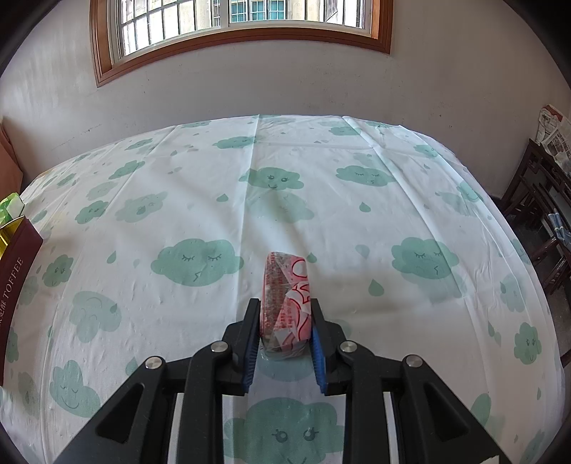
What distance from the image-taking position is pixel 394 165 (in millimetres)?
254

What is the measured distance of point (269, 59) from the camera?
71.0 cm

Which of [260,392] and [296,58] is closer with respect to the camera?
[260,392]

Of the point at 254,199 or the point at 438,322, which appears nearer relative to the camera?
the point at 438,322

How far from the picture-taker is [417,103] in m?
0.80

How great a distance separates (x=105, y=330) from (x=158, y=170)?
21.7cm

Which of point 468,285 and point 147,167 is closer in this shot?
point 468,285

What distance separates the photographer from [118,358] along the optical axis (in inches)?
3.98

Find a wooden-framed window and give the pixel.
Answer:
(242,21)

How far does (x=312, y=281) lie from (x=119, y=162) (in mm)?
380

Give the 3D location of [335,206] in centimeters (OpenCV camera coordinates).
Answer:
(4.9, -3.7, 19.4)

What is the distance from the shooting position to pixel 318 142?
288 millimetres

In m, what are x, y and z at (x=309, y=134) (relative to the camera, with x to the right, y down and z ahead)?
(0.044, -0.174, 0.308)

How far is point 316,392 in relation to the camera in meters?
0.10

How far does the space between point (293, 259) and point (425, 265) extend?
0.12m

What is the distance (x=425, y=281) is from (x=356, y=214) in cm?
8.4

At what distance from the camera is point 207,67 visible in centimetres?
71.9

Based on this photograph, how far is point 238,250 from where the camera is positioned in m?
0.16
